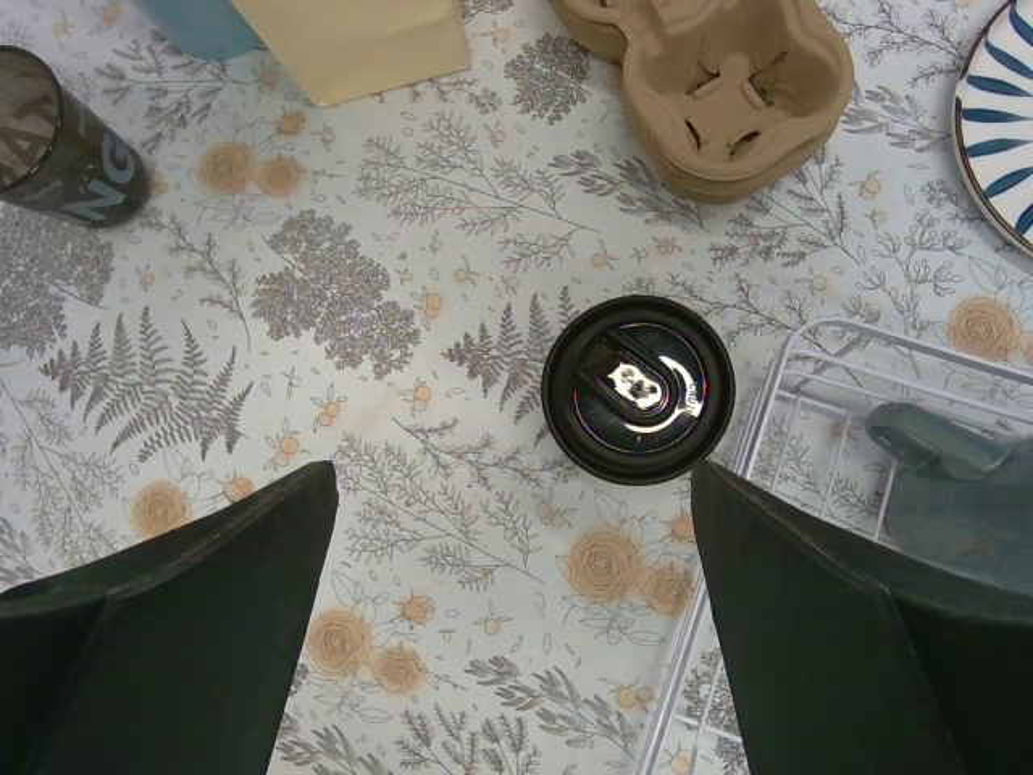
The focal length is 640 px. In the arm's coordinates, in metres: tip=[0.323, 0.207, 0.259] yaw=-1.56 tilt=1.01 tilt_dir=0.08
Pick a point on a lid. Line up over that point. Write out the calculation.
Lid: at (636, 380)
Going straight down, the gripper lands at: (561, 480)
Gap right in the picture ≈ 0.039 m
Gap up in the picture ≈ 0.045 m
Picture right, in the arm's axes = (cos(yaw), sin(yaw)) = (cos(-1.56), sin(-1.56)) = (0.011, -1.000)
Picture up, in the arm's axes = (-sin(yaw), cos(yaw)) = (1.000, 0.011)
Move = gap right × picture right + gap up × picture up = 0.039 × (0.011, -1.000) + 0.045 × (1.000, 0.011) = (0.045, -0.039) m
Target = tip + move = (0.323, 0.207) + (0.045, -0.039) = (0.368, 0.168) m
Length of the move = √(0.045² + (-0.039)²) = 0.060 m
Lined up to begin with (within 0.02 m)? 0.060 ≥ 0.02, so no
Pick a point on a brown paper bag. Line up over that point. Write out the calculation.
Brown paper bag: at (346, 49)
Going straight down, the gripper lands at: (561, 480)
Gap right in the picture ≈ -0.126 m
Gap up in the picture ≈ 0.258 m
Picture right, in the arm's axes = (cos(yaw), sin(yaw)) = (cos(-1.56), sin(-1.56)) = (0.011, -1.000)
Picture up, in the arm's axes = (-sin(yaw), cos(yaw)) = (1.000, 0.011)
Move = gap right × picture right + gap up × picture up = -0.126 × (0.011, -1.000) + 0.258 × (1.000, 0.011) = (0.257, 0.129) m
Target = tip + move = (0.323, 0.207) + (0.257, 0.129) = (0.580, 0.336) m
Length of the move = √(0.257² + 0.129²) = 0.288 m
Lined up to begin with (within 0.02 m)? 0.288 ≥ 0.02, so no
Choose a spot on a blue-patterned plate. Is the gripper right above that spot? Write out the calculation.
Blue-patterned plate: at (995, 87)
Going straight down, the gripper lands at: (561, 480)
Gap right in the picture ≈ 0.262 m
Gap up in the picture ≈ 0.234 m
Picture right, in the arm's axes = (cos(yaw), sin(yaw)) = (cos(-1.56), sin(-1.56)) = (0.011, -1.000)
Picture up, in the arm's axes = (-sin(yaw), cos(yaw)) = (1.000, 0.011)
Move = gap right × picture right + gap up × picture up = 0.262 × (0.011, -1.000) + 0.234 × (1.000, 0.011) = (0.237, -0.259) m
Target = tip + move = (0.323, 0.207) + (0.237, -0.259) = (0.560, -0.052) m
Length of the move = √(0.237² + (-0.259)²) = 0.351 m
Lined up (within 0.02 m)? 0.351 ≥ 0.02, so no
